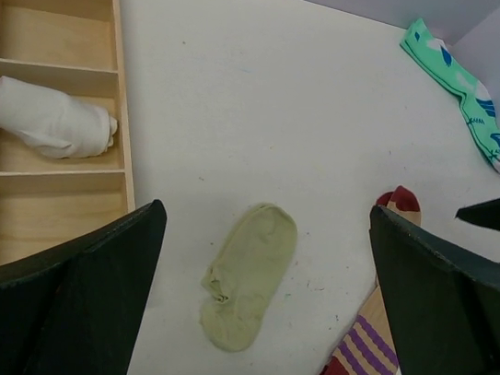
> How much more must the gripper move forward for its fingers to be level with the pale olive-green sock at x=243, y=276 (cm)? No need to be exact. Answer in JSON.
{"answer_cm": 7}
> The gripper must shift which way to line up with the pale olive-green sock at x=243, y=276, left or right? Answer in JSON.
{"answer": "left"}
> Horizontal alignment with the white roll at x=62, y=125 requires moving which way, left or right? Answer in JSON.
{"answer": "left"}
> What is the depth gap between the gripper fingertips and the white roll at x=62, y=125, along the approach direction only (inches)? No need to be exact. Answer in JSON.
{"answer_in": 6}
